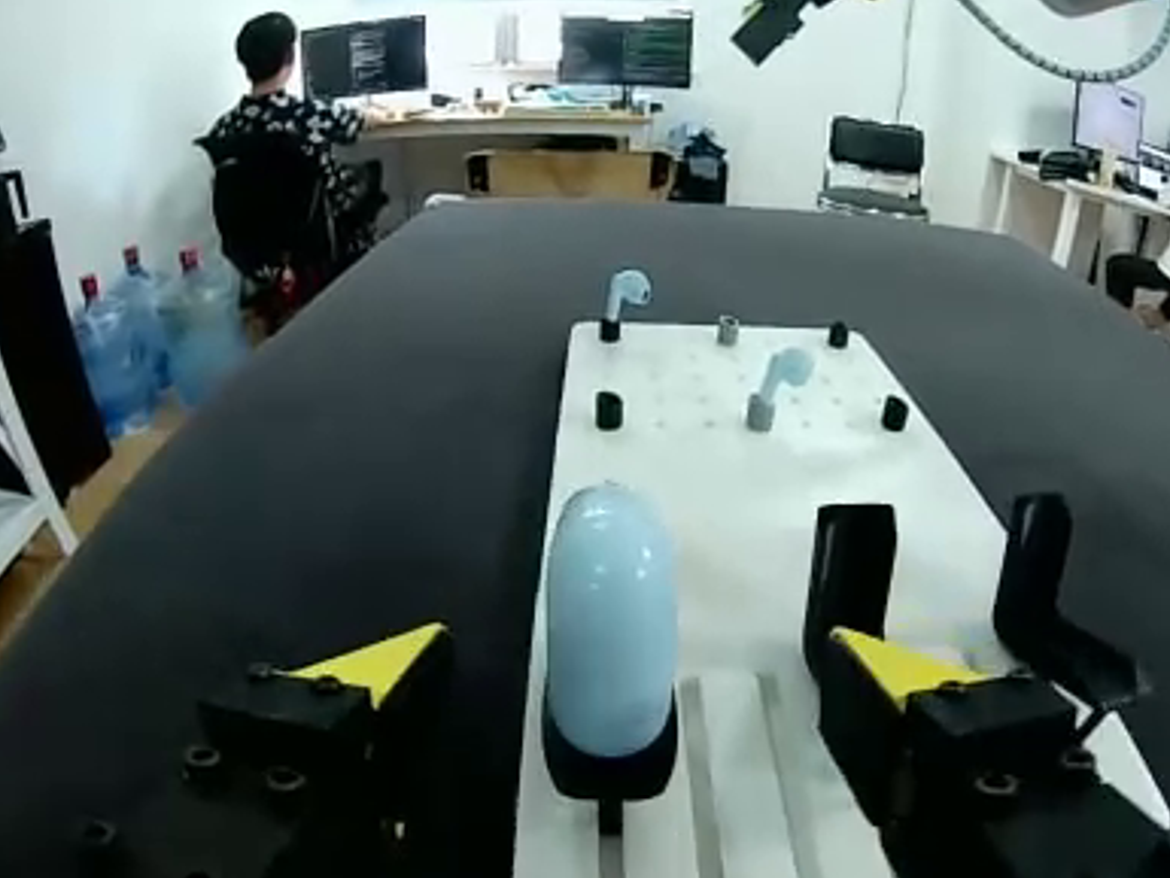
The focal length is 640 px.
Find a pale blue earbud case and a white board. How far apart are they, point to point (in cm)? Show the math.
Pale blue earbud case: at (615, 615), depth ~ 10.5 cm
White board: at (736, 493), depth ~ 21.6 cm
Difference in the image plane ~ 3.8 cm
Depth difference = 21.6 - 10.5 = 11.1 cm
Straight-line distance = sqrt(difference in the image plane**2 + depth difference**2) = sqrt(3.8**2 + 11.1**2) = 11.7 cm
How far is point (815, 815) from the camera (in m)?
0.113
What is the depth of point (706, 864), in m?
0.104
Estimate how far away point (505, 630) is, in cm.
17.0
